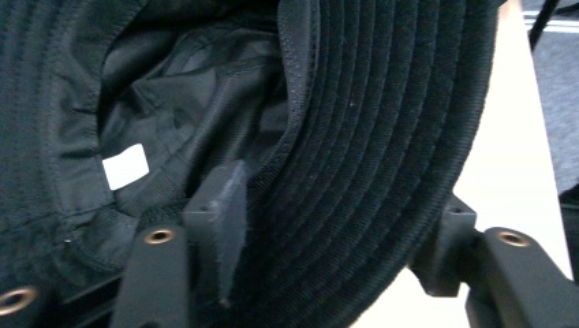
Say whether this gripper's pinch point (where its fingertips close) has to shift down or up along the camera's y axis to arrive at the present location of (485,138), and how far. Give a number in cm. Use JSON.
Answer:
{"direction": "up", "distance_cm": 2.3}

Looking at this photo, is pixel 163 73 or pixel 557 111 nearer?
pixel 163 73

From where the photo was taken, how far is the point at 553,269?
57mm

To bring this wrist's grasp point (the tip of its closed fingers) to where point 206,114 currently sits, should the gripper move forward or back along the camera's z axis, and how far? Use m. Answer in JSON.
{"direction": "forward", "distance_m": 0.079}

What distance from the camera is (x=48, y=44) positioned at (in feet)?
0.58

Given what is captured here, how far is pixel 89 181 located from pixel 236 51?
13.0 cm

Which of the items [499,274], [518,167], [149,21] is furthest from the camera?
[149,21]

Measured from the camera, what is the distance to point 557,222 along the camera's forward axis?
15.8 cm

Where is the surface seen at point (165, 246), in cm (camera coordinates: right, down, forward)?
(-2.8, 1.8, 6.6)

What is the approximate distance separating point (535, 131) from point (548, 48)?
3.691 feet

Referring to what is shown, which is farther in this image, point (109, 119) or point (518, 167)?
point (109, 119)

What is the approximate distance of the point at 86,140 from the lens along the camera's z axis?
7.54 inches

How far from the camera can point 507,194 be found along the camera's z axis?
0.549 ft

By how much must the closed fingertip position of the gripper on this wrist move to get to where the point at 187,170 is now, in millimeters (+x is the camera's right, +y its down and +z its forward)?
(-75, -4, 75)

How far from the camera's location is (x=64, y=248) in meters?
0.17

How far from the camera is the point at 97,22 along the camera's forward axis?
0.610 ft

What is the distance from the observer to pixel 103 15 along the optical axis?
18.5cm

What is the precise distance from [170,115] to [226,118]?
41mm

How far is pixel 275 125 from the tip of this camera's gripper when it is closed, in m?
0.09

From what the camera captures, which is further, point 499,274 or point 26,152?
point 26,152

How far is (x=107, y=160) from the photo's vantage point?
0.20m

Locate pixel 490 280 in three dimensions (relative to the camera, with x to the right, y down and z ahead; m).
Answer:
(0.042, 0.024, 0.061)

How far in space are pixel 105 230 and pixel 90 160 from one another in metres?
0.05

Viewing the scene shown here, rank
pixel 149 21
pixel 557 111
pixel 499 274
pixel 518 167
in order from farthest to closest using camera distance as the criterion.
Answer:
pixel 557 111, pixel 149 21, pixel 518 167, pixel 499 274

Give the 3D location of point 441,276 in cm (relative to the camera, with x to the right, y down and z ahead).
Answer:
(4.0, 2.9, 7.7)

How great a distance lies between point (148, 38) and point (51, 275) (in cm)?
15.8

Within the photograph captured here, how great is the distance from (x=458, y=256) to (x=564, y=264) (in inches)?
4.93
